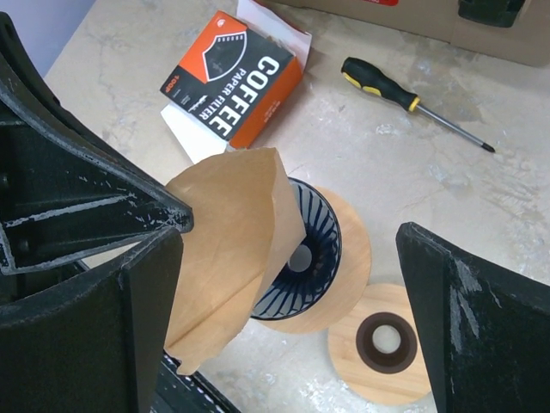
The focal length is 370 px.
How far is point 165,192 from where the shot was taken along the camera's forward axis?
0.610ft

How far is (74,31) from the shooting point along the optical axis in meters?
0.64

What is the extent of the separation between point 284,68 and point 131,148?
257 mm

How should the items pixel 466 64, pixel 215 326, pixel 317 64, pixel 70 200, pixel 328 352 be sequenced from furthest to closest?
pixel 317 64 > pixel 466 64 > pixel 328 352 > pixel 215 326 > pixel 70 200

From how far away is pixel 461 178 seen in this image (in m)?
0.41

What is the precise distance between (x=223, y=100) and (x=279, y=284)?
259 mm

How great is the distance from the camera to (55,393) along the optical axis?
2.74 inches

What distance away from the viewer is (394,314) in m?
0.38

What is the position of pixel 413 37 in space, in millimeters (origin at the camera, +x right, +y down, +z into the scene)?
(171, -208, 456)

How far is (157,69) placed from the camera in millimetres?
565

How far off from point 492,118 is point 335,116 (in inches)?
7.03

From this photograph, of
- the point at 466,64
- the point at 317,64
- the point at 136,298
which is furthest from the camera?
the point at 317,64

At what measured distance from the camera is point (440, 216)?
0.41 meters

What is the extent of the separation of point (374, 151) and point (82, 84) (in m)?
0.47

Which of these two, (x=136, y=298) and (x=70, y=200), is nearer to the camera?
(x=136, y=298)

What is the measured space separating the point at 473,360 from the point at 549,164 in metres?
0.40

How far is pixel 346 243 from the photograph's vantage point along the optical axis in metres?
0.29

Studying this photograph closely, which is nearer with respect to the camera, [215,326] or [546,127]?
[215,326]

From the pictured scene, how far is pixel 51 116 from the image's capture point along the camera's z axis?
153mm

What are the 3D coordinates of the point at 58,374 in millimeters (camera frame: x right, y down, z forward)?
(-40, 31, 70)

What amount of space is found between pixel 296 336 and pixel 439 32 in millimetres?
387

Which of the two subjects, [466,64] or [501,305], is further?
[466,64]

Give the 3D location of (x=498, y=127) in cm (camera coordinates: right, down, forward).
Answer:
(24.9, -8.8, 40.7)
